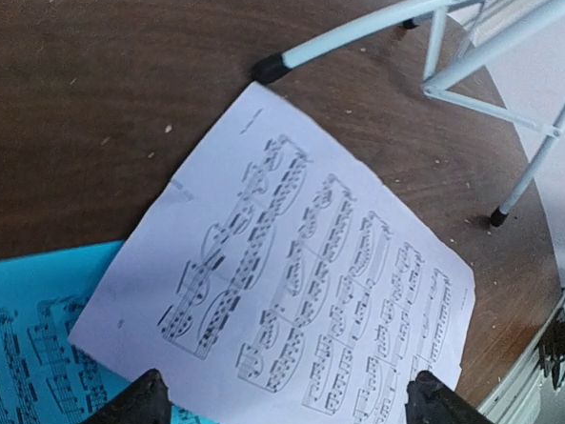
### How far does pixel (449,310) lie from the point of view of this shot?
26.2 centimeters

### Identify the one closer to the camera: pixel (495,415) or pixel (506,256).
Pixel (495,415)

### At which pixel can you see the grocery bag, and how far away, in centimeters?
Not in this picture

